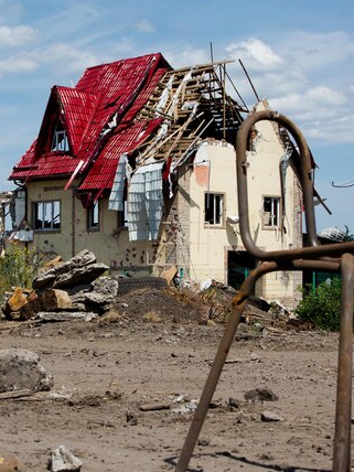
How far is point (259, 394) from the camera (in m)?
5.57
